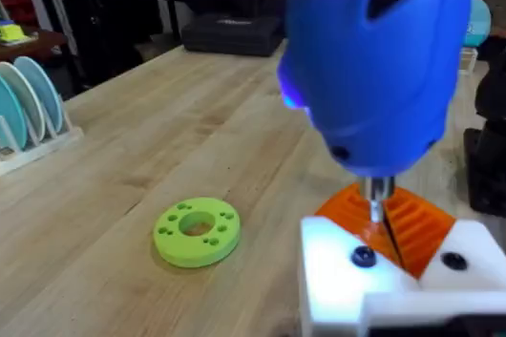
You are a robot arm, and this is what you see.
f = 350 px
1. Give me the range from the camera to the green disc. Report lengths in metres.
0.378 m
2. 0.21 m of clearance, enough for the green disc? True or false?
true
3. How far does the green disc at x=197, y=230 sit from the white holder at x=6, y=160 (metres)?
0.303 m
